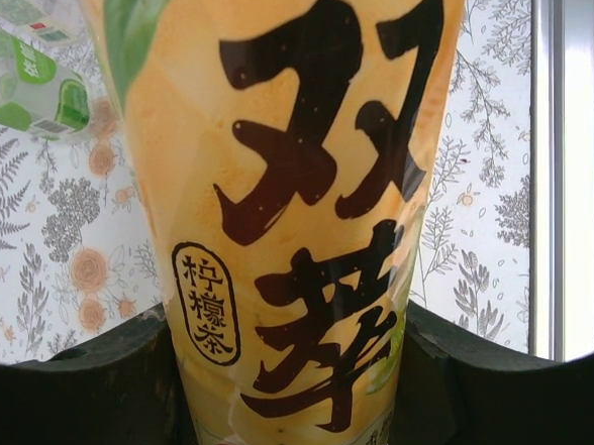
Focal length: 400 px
Q: What is the true 3D distance from the surface at (x=506, y=81) to the surface at (x=322, y=325)? Use inches. Just the number.
A: 12.3
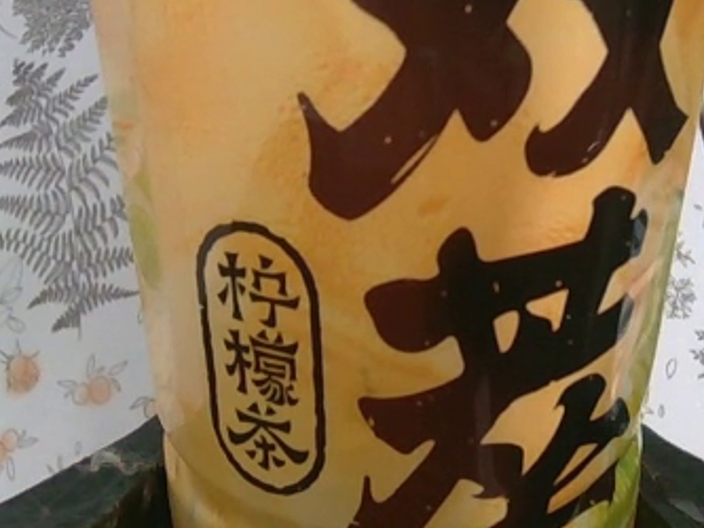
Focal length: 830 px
Q: What is the true 3D distance from the surface at (x=138, y=322) to the surface at (x=89, y=336)? Use inches. Just the number.
A: 1.0
